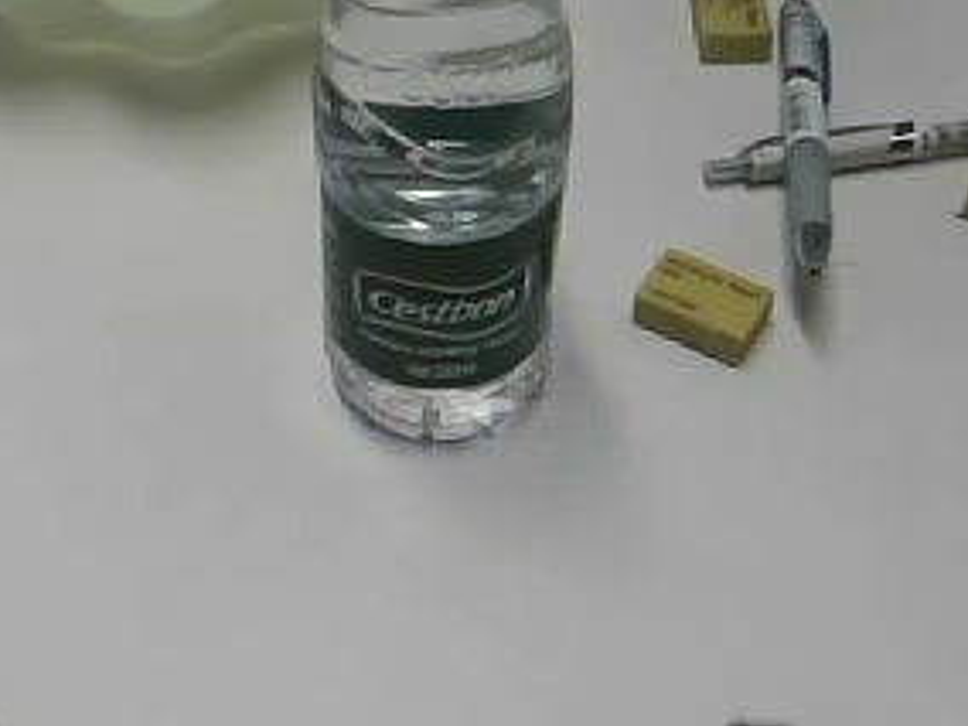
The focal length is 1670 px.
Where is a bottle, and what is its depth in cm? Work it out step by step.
Pixel: (444, 39)
Opposite edges: (315, 97), (570, 97)
Span in the image = 570 - 315 = 255 px
Physical span: about 5.5 cm
Distance = focal length * physical span / span in the image = 1670 * 5.5 / 255 = 36.0 cm
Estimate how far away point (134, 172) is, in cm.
50.5
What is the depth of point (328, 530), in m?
0.420
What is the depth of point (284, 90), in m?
0.526
